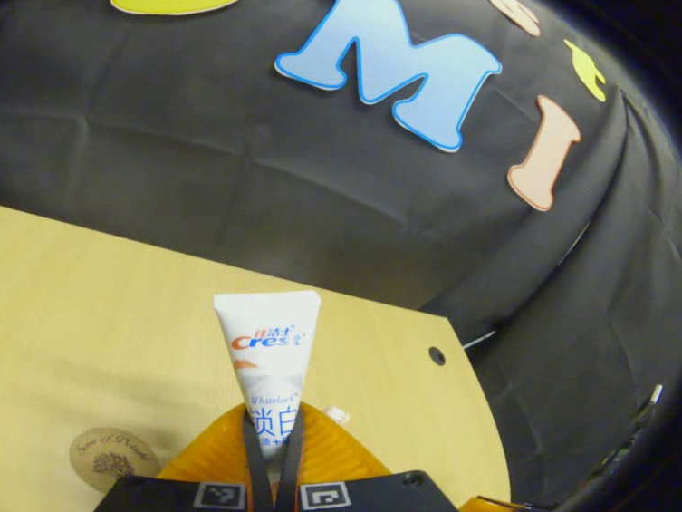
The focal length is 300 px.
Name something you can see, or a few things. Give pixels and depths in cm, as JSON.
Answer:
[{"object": "desktop", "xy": [55, 339], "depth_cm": 20.7}]

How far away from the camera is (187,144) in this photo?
1.275ft

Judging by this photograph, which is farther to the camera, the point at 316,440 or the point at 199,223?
the point at 199,223

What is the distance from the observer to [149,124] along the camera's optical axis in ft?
1.132

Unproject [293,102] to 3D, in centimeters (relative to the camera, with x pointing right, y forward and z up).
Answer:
(-5.9, 39.8, 27.7)

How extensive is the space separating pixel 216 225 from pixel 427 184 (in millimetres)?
415

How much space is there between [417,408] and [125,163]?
2.439 ft

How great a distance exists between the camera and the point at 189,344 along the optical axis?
33.5cm

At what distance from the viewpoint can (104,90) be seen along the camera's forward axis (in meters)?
0.273

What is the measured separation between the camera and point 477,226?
0.637m

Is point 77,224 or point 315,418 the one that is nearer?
point 315,418

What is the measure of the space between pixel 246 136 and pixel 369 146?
0.208 metres

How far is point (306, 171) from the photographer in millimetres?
478

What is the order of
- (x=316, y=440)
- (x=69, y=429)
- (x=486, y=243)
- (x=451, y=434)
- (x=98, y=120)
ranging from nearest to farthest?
(x=316, y=440), (x=69, y=429), (x=98, y=120), (x=451, y=434), (x=486, y=243)

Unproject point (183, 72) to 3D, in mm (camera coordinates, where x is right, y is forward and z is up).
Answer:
(-214, 311, 328)

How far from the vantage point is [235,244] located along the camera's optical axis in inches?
20.73

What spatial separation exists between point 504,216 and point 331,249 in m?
0.440

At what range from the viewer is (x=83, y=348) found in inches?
9.00
